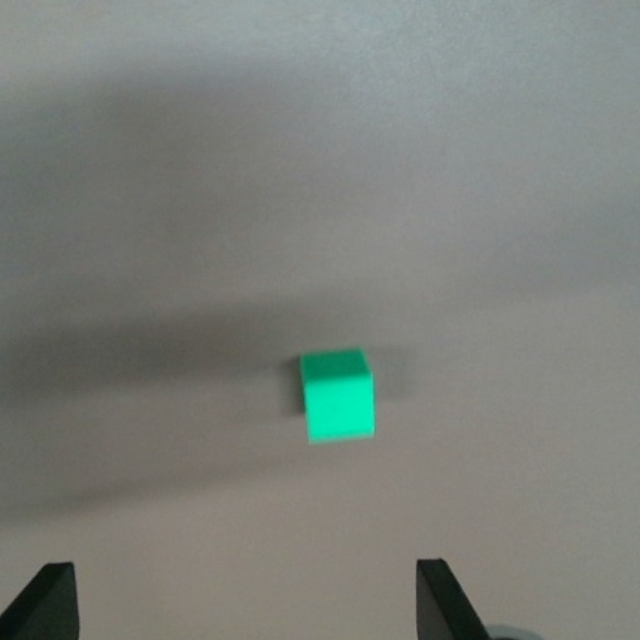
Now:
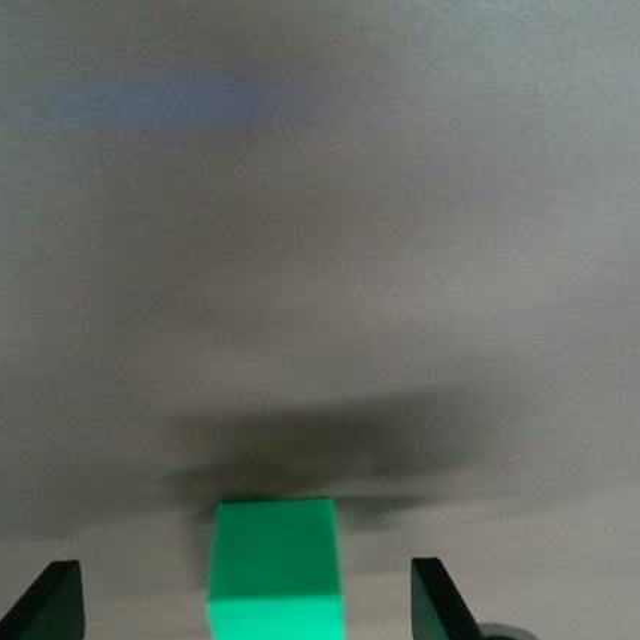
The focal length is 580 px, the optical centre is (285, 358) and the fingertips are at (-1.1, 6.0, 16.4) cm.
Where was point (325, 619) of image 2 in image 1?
[363, 391]
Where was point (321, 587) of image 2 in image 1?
[360, 370]
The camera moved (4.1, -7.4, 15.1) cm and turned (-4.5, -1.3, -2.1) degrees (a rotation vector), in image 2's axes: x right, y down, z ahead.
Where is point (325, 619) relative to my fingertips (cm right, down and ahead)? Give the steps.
Match in image 1: (363, 391)
Lens distortion: small
With the camera's turn undone = (363, 391) rotated by (4.5, 1.3, 2.1) degrees = (376, 349)
Shift in y = 349 − 619 = -270 px
Pixels from centre = 349 − 358 = -9 px
Depth = (focal length × move down − pixels from centre × move ahead) ÷ shift = (580 × (-7.4) − (-9) × 15.1) ÷ (-270) = (-4292 − (-135.9)) ÷ (-270) = -4156.1 ÷ (-270) = 15.4 cm
Right of the camera = (x − centre x) × depth ÷ focal length = (325 − 285) × 15.4 ÷ 580 = 1.1 cm
Down from the camera = (y − centre y) × depth ÷ focal length = (619 − 358) × 15.4 ÷ 580 = 6.9 cm
From the fingertips = (right, down, depth) − fingertips = (1.1, 6.9, 15.4) − (-1.1, 6.0, 16.4) = (2.2, 0.9, -1.0) cm
Is that point where the fingertips would close? maybe
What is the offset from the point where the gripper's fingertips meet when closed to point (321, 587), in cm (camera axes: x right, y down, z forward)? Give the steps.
Match in image 1: (360, 370)
Lens distortion: small
With the camera's turn undone = (360, 370) rotated by (4.5, 1.3, 2.1) degrees = (374, 327)
Shift in y = 327 − 587 = -260 px
Pixels from centre = 327 − 358 = -31 px
Depth = (focal length × move down − pixels from centre × move ahead) ÷ shift = (580 × (-7.4) − (-31) × 15.1) ÷ (-260) = (-4292 − (-468.1)) ÷ (-260) = -3823.9 ÷ (-260) = 14.7 cm
Right of the camera = (x − centre x) × depth ÷ focal length = (321 − 285) × 14.7 ÷ 580 = 0.9 cm
Down from the camera = (y − centre y) × depth ÷ focal length = (587 − 358) × 14.7 ÷ 580 = 5.8 cm
From the fingertips = (right, down, depth) − fingertips = (0.9, 5.8, 14.7) − (-1.1, 6.0, 16.4) = (2.0, -0.2, -1.7) cm
Is that point where the fingertips would close? yes
